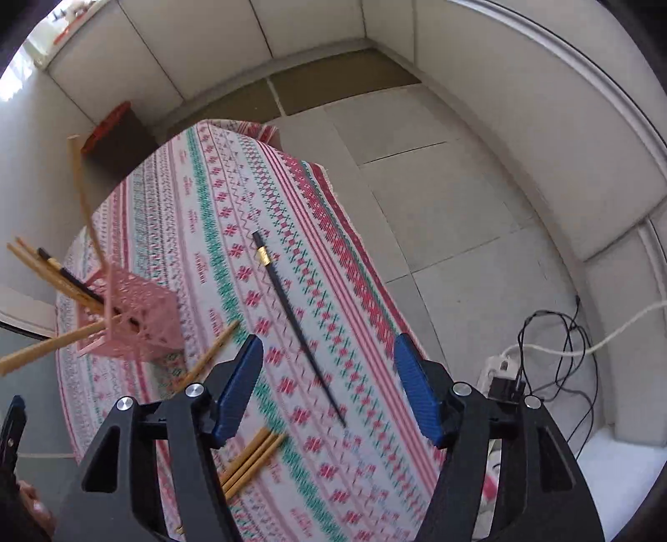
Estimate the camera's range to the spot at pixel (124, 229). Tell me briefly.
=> Maybe 33.2 cm.
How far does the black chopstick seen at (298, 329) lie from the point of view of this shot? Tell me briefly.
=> Roughly 22.9 cm from the viewpoint.
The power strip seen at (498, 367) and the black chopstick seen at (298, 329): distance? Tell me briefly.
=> Roughly 38.9 cm.
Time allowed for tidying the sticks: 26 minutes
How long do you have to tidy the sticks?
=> 26 minutes
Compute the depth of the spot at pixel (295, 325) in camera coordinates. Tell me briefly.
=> Roughly 23.1 cm.
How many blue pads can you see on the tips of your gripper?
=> Two blue pads
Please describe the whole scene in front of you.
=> I'm looking down at a surface covered with a white cloth patterned in red, pink and green. A pink openwork basket holding sticks is on the left, and more dark and light wooden sticks lie on the cloth. Around it are a pale tiled floor, light walls and some cables on the right.
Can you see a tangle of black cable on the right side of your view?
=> Yes, there is a tangled black cable near the wall on the right.
